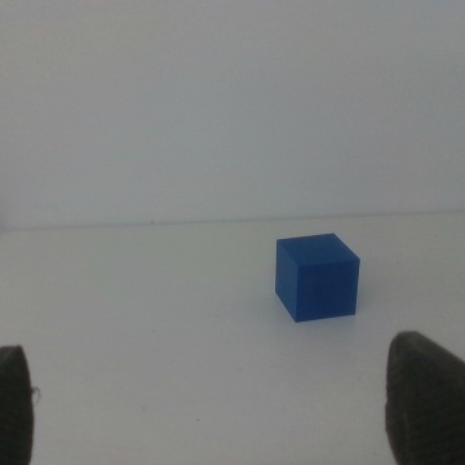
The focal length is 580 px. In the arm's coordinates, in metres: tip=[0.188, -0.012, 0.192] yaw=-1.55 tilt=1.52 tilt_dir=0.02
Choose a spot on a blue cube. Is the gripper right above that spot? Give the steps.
Blue cube: pixel (317, 277)
Where the gripper would land: below the image
Error right in the image ≈ 0.088 m
Error up in the image ≈ 0.299 m
Image right, in the arm's axes = (cos(yaw), sin(yaw)) = (cos(-1.55), sin(-1.55)) = (0.021, -1.000)
Image up, in the arm's axes = (-sin(yaw), cos(yaw)) = (1.000, 0.021)
Move = error right × image right + error up × image up = 0.088 × (0.021, -1.000) + 0.299 × (1.000, 0.021) = (0.301, -0.082) m
New position = tip + move = (0.188, -0.012) + (0.301, -0.082) = (0.489, -0.094) m
Distance to move = √(0.301² + (-0.082)²) = 0.312 m
Lined up (within 0.02 m)? 0.312 ≥ 0.02, so no
